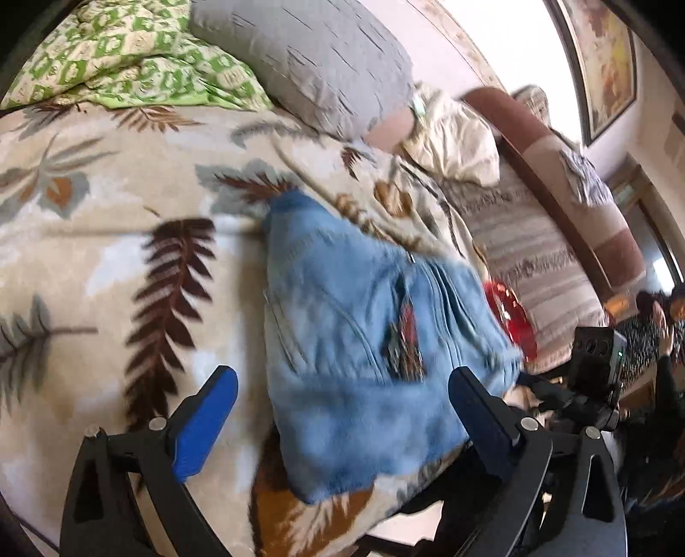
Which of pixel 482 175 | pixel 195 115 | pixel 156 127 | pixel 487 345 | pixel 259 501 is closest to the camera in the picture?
pixel 259 501

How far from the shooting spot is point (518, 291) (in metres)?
0.573

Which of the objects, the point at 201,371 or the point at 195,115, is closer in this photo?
the point at 201,371

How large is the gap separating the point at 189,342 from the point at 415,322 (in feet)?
0.496

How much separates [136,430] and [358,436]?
0.410ft

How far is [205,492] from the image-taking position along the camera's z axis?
0.338ft

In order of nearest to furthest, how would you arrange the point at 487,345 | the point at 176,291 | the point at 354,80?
the point at 176,291 → the point at 487,345 → the point at 354,80

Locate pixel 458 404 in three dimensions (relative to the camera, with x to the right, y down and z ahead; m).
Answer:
(0.051, 0.048, 0.099)

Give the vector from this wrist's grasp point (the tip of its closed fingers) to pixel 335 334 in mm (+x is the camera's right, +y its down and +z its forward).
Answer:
(-3, -12, 18)

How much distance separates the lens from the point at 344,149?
0.478m

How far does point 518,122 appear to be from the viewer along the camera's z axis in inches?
26.72

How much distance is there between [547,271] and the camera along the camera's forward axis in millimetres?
564

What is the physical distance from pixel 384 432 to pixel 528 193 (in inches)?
36.59

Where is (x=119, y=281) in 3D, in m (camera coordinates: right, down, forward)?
(-0.148, -0.009, 0.129)

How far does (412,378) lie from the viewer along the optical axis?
15.2cm

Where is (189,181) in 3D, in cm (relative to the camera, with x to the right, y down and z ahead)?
(-15.1, -11.3, 21.3)

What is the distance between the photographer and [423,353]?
0.166m

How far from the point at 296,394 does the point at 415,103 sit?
84.2 cm

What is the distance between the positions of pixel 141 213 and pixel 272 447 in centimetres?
20.3

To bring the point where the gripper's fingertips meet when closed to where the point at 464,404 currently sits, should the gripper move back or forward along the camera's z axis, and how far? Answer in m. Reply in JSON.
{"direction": "back", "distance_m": 0.037}

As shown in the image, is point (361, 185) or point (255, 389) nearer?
point (255, 389)

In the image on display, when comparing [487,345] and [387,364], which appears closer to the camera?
[387,364]

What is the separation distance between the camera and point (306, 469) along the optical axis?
0.387ft

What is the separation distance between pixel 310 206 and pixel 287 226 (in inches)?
0.99

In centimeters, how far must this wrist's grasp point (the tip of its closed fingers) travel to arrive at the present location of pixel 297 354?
2.7

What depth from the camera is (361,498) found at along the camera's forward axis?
0.161 meters

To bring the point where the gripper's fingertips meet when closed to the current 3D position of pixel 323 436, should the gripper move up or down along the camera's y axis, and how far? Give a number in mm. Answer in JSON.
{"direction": "down", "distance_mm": 41}
